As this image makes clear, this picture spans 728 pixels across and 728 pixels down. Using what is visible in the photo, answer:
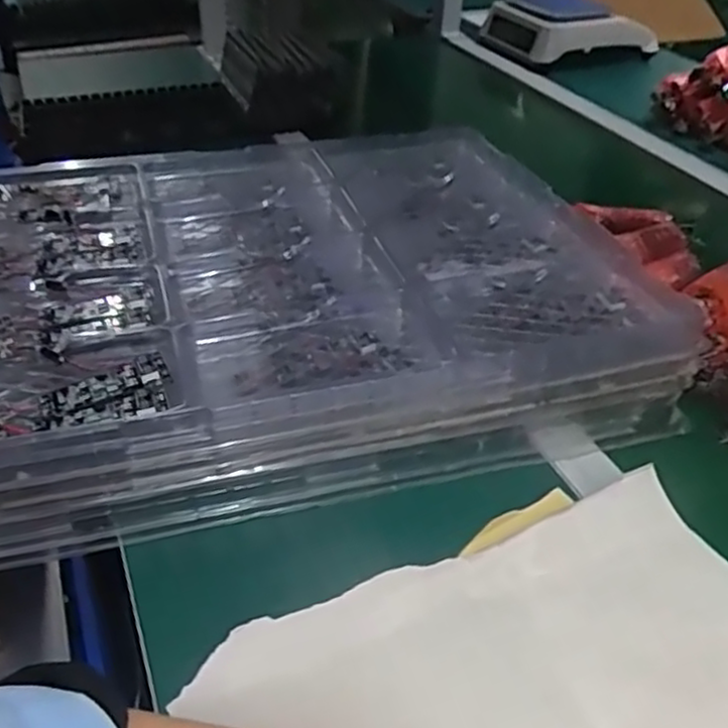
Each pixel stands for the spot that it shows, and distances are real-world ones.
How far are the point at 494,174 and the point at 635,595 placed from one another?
43.0 cm

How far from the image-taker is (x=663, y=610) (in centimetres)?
42.5

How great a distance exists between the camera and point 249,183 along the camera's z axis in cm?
72.4

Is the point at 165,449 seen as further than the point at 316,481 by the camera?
No

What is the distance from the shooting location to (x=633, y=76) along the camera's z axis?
124.3 cm

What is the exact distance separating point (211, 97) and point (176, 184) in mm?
337

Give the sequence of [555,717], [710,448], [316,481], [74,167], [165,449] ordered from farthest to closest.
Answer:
[74,167] → [710,448] → [316,481] → [165,449] → [555,717]

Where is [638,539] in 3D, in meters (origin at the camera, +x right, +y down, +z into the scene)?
(0.167, 0.108, 0.451)

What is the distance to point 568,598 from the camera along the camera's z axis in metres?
0.432

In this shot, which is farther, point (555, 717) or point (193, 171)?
point (193, 171)

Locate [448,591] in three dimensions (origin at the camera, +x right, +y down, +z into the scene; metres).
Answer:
(0.049, 0.134, 0.426)

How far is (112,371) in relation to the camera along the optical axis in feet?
1.535

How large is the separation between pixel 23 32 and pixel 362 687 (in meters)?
1.508

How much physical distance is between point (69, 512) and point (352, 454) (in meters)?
0.182

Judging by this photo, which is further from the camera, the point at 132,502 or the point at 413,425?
the point at 413,425

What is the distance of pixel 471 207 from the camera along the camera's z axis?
69.2 centimetres

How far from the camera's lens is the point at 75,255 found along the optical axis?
57.3cm

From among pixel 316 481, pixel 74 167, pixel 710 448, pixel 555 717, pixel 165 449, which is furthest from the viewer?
pixel 74 167

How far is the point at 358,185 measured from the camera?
2.323ft

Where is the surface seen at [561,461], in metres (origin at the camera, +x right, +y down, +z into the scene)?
(0.140, 0.070, 0.526)

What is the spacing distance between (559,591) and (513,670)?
5.9 cm

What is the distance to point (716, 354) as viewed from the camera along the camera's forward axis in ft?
1.999

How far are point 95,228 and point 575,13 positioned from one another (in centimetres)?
97.7
